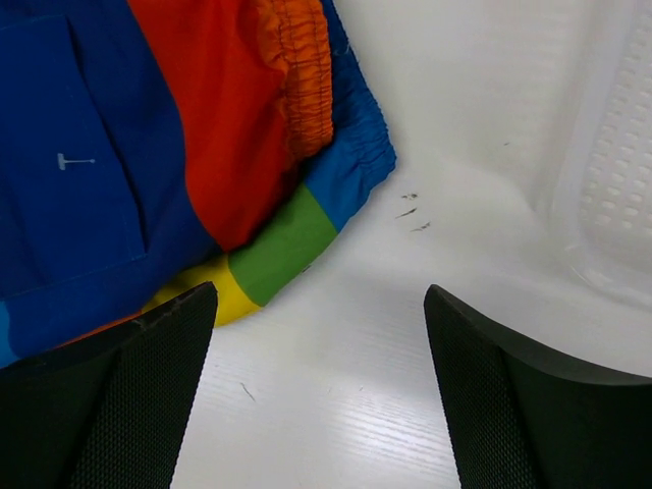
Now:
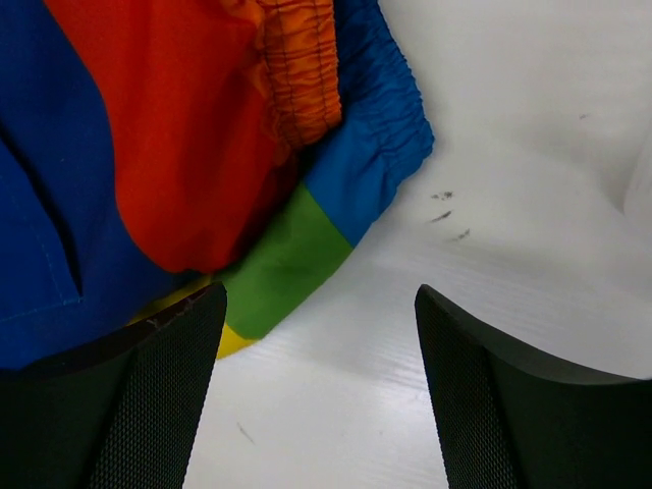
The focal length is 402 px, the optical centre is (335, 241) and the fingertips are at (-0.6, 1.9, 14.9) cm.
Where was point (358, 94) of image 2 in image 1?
[344, 123]
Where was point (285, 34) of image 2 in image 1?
[300, 80]
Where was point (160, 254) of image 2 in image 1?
[211, 223]
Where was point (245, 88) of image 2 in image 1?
[272, 113]
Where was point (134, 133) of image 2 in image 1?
[201, 142]
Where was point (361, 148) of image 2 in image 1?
[345, 159]
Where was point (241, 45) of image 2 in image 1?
[275, 85]
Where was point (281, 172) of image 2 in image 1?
[286, 176]
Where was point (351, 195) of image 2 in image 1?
[340, 189]
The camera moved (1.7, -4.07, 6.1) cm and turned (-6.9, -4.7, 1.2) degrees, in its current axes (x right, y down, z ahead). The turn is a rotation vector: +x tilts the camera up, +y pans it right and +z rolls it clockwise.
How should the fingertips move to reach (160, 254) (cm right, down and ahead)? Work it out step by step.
Same point in image 1: (211, 223)
Lens distortion: small
Without the rotation = (211, 223) rotated by (6.9, 4.7, -1.2) degrees = (244, 177)
Disparity in x = 244 - 160 = 84 px
Pixels from centre = 244 - 335 = -91 px
Depth = (focal length · move right - pixels from centre · move ahead) / disparity = (402 · 1.7 - (-91) · 6.1) / 84 = (683.4 - (-555.1)) / 84 = 1238.5 / 84 = 14.7 cm
Right of the camera = (x - centre x) · depth / focal length = (160 - 335) · 14.7 / 402 = -6.4 cm
Down from the camera = (y - centre y) · depth / focal length = (254 - 241) · 14.7 / 402 = 0.5 cm
Offset = (right, down, depth) - fingertips = (-6.4, 0.5, 14.7) - (-0.6, 1.9, 14.9) = (-5.8, -1.4, -0.2) cm
Would closing now pinch that exact spot? no
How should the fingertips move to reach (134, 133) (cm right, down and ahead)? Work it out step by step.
Same point in image 1: (201, 142)
Lens distortion: small
Without the rotation = (201, 142) rotated by (6.9, 4.7, -1.2) degrees = (230, 94)
Disparity in x = 230 - 134 = 96 px
Pixels from centre = 230 - 335 = -105 px
Depth = (focal length · move right - pixels from centre · move ahead) / disparity = (402 · 1.7 - (-105) · 6.1) / 96 = (683.4 - (-640.5)) / 96 = 1323.9 / 96 = 13.8 cm
Right of the camera = (x - centre x) · depth / focal length = (134 - 335) · 13.8 / 402 = -6.9 cm
Down from the camera = (y - centre y) · depth / focal length = (133 - 241) · 13.8 / 402 = -3.7 cm
Offset = (right, down, depth) - fingertips = (-6.9, -3.7, 13.8) - (-0.6, 1.9, 14.9) = (-6.3, -5.6, -1.1) cm
Would closing now pinch that exact spot? no
